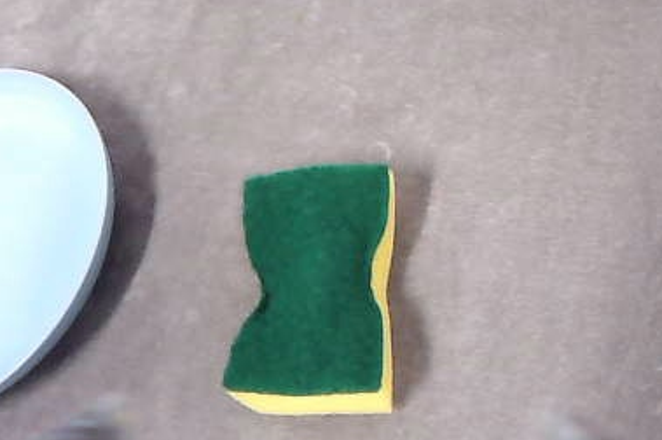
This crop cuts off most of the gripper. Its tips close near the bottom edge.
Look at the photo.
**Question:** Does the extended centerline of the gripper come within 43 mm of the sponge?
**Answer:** No

